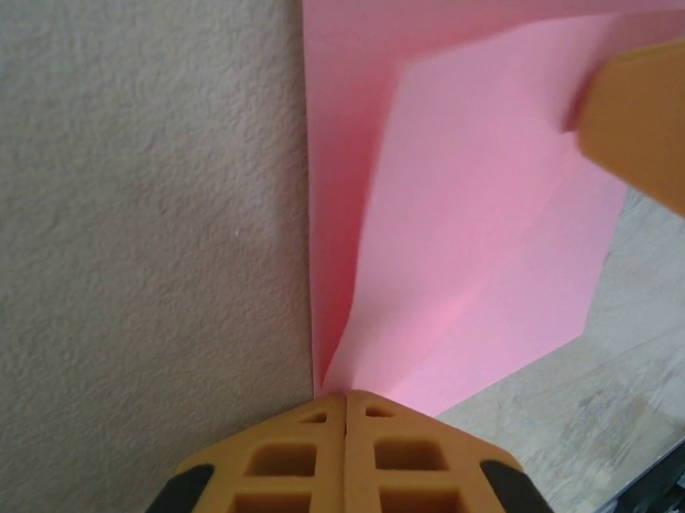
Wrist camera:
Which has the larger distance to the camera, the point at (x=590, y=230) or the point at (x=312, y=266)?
When the point at (x=590, y=230) and the point at (x=312, y=266) are compared by camera distance, the farther is the point at (x=590, y=230).
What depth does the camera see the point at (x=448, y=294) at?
The z-distance from the camera to the point at (x=448, y=294) is 0.094 m.
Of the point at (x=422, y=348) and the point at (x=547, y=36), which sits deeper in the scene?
Measured from the camera, the farther of the point at (x=422, y=348) and the point at (x=547, y=36) is the point at (x=422, y=348).
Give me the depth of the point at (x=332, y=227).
From the look of it, the point at (x=332, y=227) is 0.071 m from the camera.
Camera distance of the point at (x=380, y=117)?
The range from the camera to the point at (x=380, y=117) is 0.066 m.
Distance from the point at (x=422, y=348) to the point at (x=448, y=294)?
The vector from the point at (x=448, y=294) to the point at (x=422, y=348) has a length of 0.014 m.
